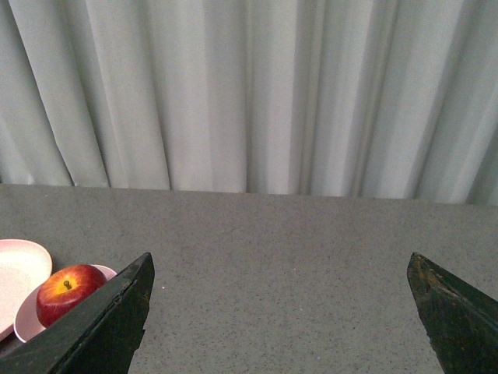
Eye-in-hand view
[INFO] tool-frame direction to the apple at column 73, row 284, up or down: down
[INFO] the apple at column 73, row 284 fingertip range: 35 cm
